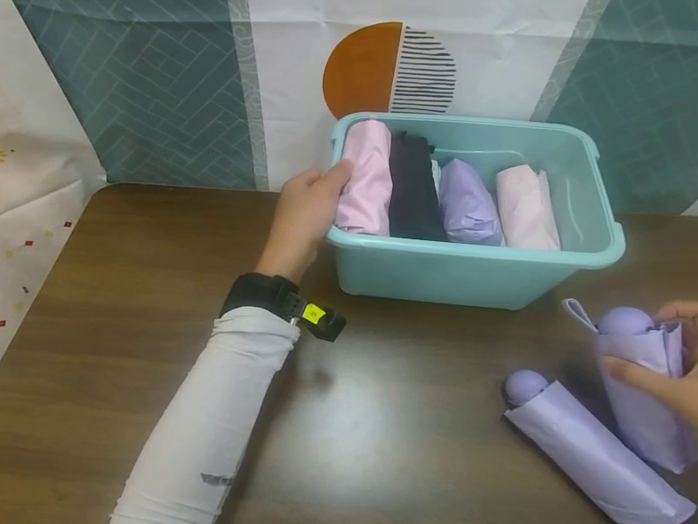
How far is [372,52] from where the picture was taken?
0.474 metres

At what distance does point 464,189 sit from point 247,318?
27.5 centimetres

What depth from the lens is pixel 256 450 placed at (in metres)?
0.423

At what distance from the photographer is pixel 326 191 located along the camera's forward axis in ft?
1.292

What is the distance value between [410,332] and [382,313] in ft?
0.143

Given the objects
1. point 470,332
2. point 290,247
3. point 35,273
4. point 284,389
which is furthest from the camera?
point 35,273

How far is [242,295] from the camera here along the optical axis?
34.3 centimetres

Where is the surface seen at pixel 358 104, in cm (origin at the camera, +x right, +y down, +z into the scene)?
(1.1, -21.1, 52.2)

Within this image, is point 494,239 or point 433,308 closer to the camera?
point 494,239

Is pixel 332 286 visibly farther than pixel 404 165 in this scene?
Yes

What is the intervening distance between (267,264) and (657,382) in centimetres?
34.2

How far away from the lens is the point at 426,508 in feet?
1.303

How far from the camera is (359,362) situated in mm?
484

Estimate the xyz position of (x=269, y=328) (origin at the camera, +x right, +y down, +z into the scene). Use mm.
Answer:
(-63, 58, 327)

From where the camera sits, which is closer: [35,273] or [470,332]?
[470,332]

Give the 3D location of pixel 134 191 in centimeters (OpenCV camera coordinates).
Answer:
(-32.7, -12.0, 62.5)

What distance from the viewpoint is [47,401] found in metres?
0.435

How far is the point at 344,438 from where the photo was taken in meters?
0.432

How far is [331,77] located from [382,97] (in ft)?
0.215

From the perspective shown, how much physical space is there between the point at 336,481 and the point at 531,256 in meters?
0.309

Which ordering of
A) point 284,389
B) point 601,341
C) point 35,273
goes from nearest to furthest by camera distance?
point 601,341 < point 284,389 < point 35,273

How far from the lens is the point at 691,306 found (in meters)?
0.383

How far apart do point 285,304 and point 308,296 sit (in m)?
0.190
